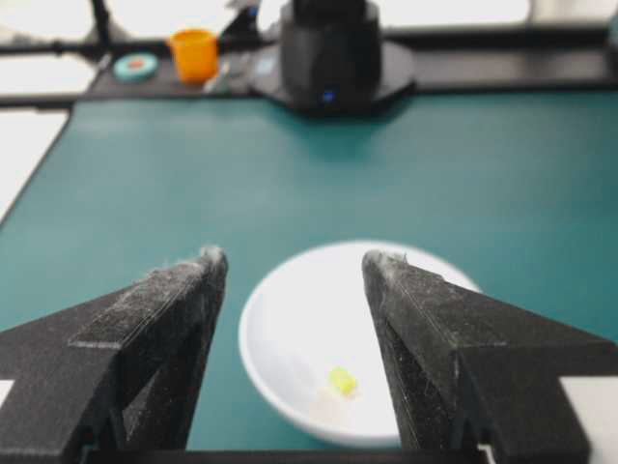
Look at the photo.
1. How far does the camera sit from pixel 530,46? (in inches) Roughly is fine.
33
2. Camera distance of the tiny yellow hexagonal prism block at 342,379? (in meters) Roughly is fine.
0.41
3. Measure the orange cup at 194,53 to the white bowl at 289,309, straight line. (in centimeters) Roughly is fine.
45
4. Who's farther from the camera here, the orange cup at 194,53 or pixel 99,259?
orange cup at 194,53
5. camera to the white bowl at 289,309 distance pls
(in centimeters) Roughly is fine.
43
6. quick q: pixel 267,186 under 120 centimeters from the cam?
Yes
